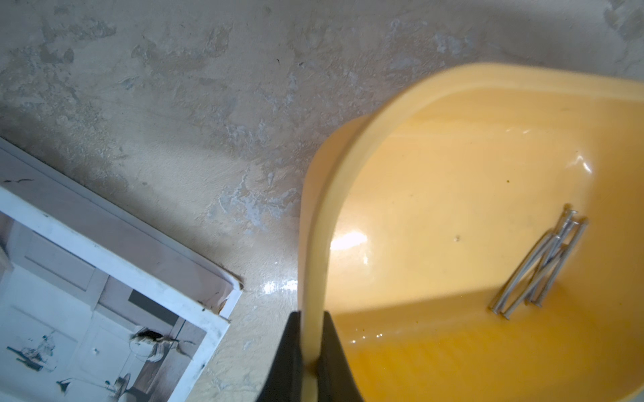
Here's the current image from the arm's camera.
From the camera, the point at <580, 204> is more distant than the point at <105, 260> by 3.7 centimeters.
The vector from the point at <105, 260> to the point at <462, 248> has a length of 24.5 centimeters.
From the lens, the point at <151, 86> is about 16.5 centimeters away.
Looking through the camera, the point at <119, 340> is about 15.2 centimeters away.
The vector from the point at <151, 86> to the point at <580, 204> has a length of 33.8 centimeters.
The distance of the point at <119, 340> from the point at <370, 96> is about 23.6 centimeters.
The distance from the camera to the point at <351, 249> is 15.2 centimeters.
